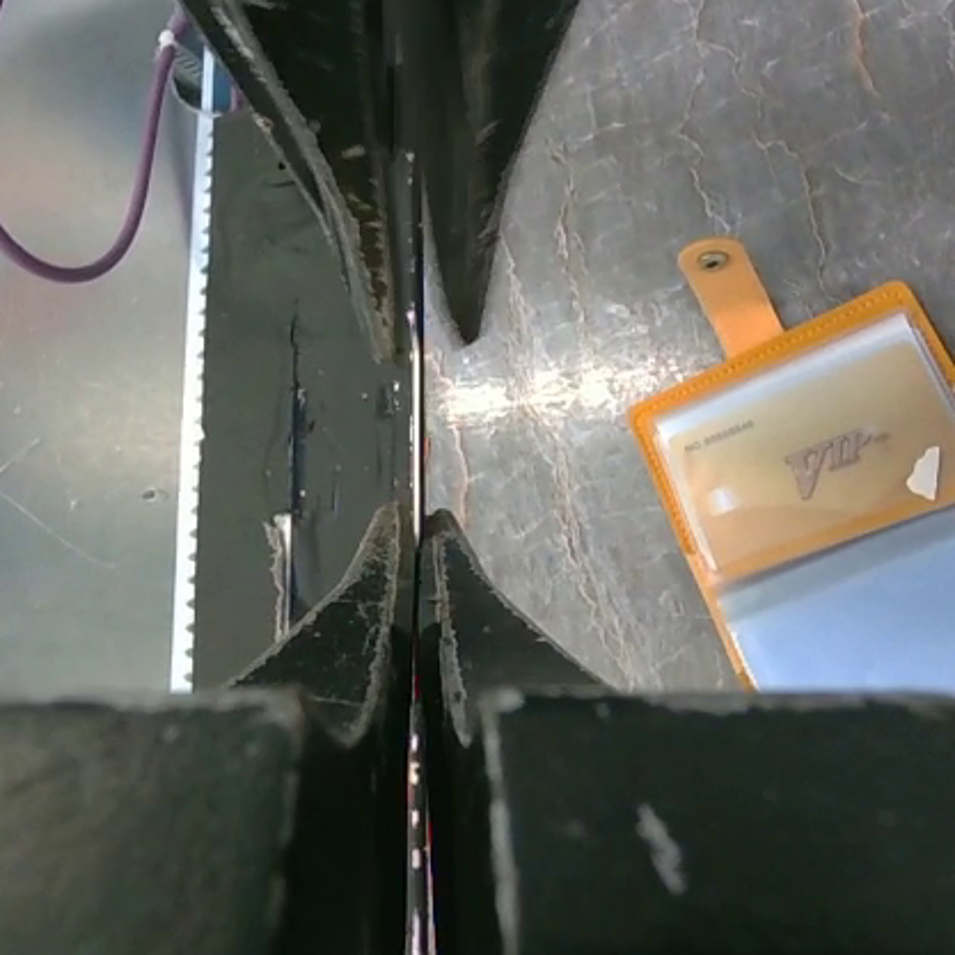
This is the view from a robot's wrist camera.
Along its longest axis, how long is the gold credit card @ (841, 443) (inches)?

I make the gold credit card @ (841, 443) about 3.6 in.

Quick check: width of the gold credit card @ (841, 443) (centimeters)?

I'd put it at 6.0 cm.

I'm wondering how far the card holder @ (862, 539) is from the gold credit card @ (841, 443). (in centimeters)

Close to 3.2 cm.

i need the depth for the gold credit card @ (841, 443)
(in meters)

Around 0.297 m.

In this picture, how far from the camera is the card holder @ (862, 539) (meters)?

The depth is 0.289 m.

